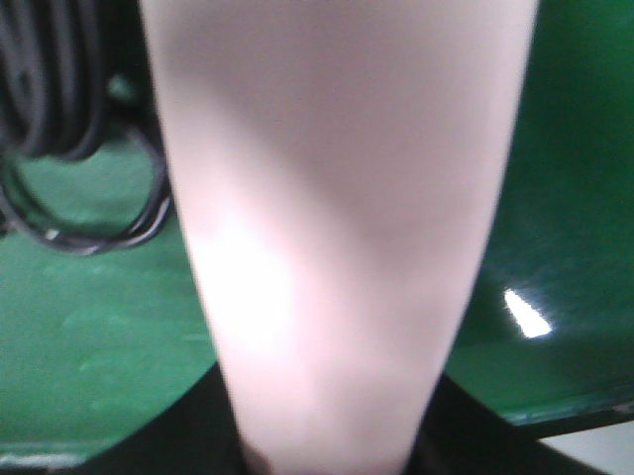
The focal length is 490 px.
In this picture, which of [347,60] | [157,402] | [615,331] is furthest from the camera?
[157,402]

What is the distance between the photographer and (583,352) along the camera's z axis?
176 millimetres

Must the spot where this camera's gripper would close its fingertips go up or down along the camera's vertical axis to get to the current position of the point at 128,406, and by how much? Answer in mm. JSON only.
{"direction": "down", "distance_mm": 41}

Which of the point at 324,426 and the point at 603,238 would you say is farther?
the point at 603,238

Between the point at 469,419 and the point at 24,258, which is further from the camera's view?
the point at 24,258

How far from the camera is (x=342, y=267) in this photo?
0.219 feet

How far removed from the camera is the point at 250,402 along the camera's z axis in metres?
0.078

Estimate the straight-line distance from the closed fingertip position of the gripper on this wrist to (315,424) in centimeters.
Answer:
3.6

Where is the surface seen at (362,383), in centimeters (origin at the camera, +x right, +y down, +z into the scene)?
(0.8, 2.7, 8.4)

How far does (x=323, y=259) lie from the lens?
6.7 cm

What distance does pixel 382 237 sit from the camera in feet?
0.217

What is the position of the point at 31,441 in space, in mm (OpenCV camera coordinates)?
(-115, 89, 202)

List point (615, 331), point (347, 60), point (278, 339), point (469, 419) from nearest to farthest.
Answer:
point (347, 60) < point (469, 419) < point (278, 339) < point (615, 331)

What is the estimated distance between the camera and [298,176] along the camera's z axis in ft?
0.209

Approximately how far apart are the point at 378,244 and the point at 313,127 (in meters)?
0.018

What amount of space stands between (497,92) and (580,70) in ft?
0.259

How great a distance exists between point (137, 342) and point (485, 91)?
15.9cm

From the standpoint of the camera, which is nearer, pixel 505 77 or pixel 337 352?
pixel 505 77

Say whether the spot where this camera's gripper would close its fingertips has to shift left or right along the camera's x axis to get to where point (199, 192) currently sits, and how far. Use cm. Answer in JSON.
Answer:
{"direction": "left", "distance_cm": 1.7}

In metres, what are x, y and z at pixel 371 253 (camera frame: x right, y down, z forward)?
(0.008, 0.004, 0.067)

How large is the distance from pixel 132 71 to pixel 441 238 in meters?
0.102

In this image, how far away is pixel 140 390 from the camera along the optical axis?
0.624 ft

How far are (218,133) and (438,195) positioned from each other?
0.030 metres

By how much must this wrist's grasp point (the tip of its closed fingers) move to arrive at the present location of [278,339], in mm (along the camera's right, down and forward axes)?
(-11, 5, 25)

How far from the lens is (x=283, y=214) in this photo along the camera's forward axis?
0.216 ft

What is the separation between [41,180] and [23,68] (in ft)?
0.215

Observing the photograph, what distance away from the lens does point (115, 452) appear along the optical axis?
0.220 ft
